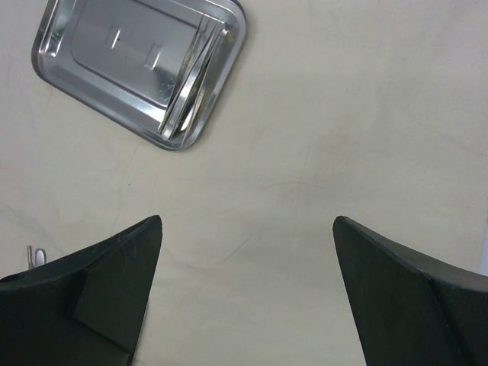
<question>How far is the tray at (x=148, y=62) from where the fingertips are? Roughly is fine. Use a full sentence.</question>
<answer>Measured at the fingertips, my distance to the tray at (x=148, y=62) is 25 centimetres.</answer>
